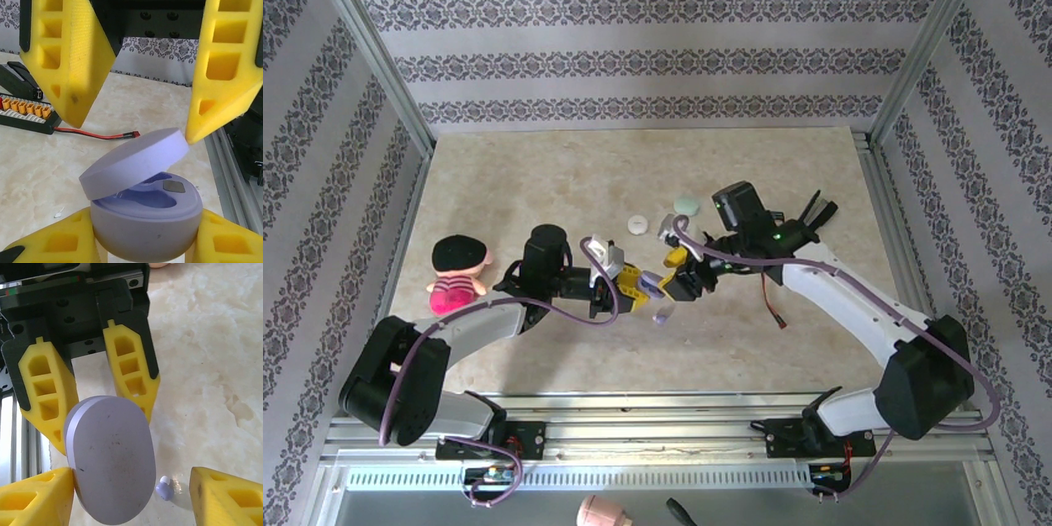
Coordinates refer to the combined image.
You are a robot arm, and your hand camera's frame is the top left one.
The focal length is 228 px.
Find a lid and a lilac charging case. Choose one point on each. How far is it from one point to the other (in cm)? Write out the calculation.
Lid: pixel (137, 161), depth ≈ 6.5 cm
Lilac charging case: pixel (148, 222), depth ≈ 6.3 cm
Difference across the image ≈ 1.7 cm
Depth difference = 6.5 - 6.3 = 0.2 cm
Total distance = √(difference across the image² + depth difference²) = √(1.7² + 0.2²) = 1.7 cm
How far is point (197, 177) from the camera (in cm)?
36.0
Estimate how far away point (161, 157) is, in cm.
6.8
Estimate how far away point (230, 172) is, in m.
0.39
